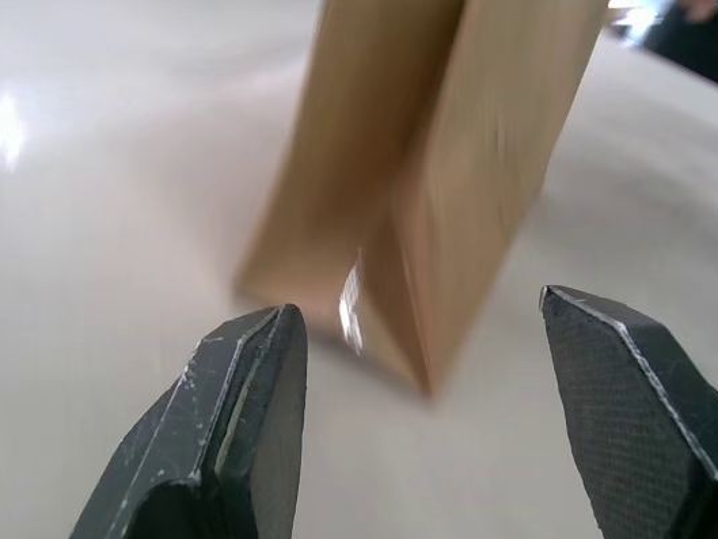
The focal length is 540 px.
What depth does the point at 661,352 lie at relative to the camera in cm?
6.8

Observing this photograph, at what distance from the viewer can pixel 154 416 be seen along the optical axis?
0.210 feet

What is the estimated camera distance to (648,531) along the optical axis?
64 mm

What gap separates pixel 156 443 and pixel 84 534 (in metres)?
0.011

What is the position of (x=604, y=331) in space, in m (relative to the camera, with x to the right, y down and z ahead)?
(0.035, 0.009, 0.076)

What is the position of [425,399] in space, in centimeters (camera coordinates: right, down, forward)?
(2.0, 4.0, 16.2)

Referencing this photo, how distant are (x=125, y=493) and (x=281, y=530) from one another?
0.074ft

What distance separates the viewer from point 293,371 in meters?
0.083

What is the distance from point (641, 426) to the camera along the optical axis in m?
0.065

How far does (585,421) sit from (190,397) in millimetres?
58

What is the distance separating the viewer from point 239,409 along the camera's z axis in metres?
0.064

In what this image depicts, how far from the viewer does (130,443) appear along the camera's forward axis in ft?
0.201

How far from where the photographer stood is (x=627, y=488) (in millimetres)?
68

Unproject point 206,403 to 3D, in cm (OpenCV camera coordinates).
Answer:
(-1.8, 1.6, 6.4)

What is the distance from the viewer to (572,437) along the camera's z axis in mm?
88

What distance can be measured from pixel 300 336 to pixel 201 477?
1.54 inches
